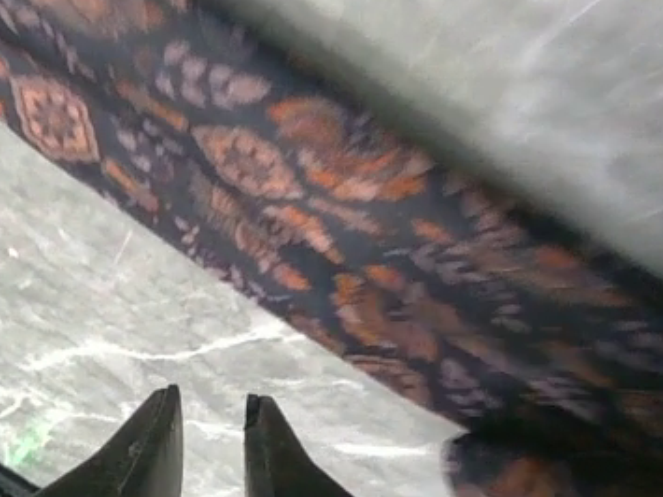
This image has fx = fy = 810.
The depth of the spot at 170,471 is 4.8 inches.
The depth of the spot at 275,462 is 4.1 inches.
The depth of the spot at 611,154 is 5.3 inches.
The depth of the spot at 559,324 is 5.9 inches.
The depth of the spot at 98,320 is 8.4 inches.
